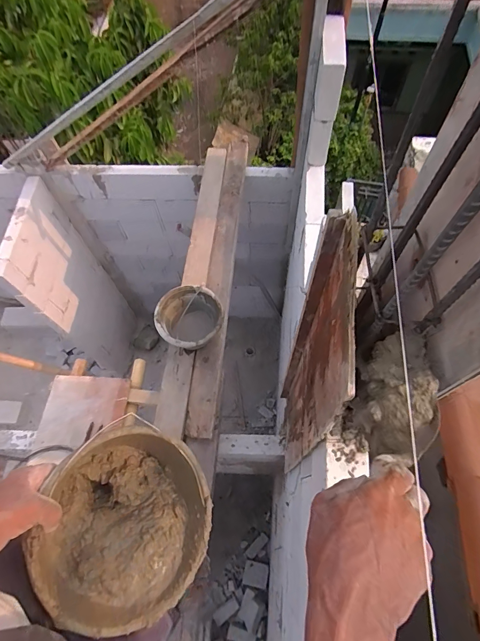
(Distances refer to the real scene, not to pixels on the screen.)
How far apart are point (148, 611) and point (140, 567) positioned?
0.176 feet

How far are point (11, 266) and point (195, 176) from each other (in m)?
1.125

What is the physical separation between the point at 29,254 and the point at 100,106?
92.0 cm

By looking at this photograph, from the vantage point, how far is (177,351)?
1444 mm

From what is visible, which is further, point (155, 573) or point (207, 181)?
point (207, 181)

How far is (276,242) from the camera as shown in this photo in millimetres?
2481

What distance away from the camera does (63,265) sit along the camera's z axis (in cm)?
228.2

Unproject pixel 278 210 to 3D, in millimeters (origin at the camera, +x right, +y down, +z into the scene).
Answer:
(242, -688, 2235)

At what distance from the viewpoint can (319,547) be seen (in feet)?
0.903

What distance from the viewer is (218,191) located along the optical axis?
1.858 m

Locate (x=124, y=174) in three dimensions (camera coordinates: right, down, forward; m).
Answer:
(-0.664, -0.839, 2.056)

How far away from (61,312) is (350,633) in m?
2.436

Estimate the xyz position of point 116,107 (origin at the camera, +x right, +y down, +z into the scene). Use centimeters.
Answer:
(-59.6, -102.6, 172.6)

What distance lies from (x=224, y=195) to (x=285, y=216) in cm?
56.5

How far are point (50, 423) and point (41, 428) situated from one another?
3.3 centimetres

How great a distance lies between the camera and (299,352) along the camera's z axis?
3.461ft

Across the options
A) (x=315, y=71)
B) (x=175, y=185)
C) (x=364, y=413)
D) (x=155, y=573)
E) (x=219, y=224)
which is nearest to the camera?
(x=364, y=413)

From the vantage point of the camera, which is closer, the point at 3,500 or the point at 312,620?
the point at 312,620

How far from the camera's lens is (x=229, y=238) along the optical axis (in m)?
1.777

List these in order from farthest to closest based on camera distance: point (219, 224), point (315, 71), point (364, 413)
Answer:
point (219, 224)
point (315, 71)
point (364, 413)

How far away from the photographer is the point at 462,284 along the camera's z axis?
0.347m

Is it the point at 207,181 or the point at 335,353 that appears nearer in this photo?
the point at 335,353

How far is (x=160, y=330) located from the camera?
1.342m
